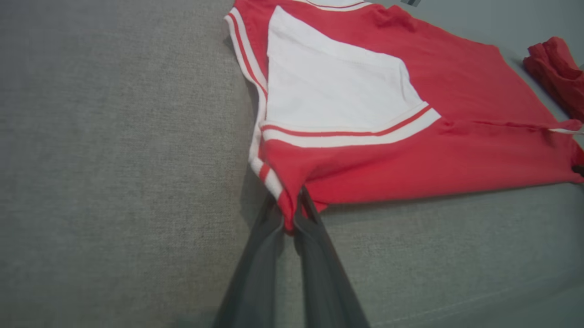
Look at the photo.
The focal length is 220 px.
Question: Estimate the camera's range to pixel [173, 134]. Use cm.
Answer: 13.2 cm

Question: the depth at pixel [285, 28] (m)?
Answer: 0.178 m

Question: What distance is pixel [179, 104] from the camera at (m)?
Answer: 0.141 m

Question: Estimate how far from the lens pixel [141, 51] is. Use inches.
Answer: 6.0 in

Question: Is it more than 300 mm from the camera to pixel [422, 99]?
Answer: No

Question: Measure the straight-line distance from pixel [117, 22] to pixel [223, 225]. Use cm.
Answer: 17.2 cm

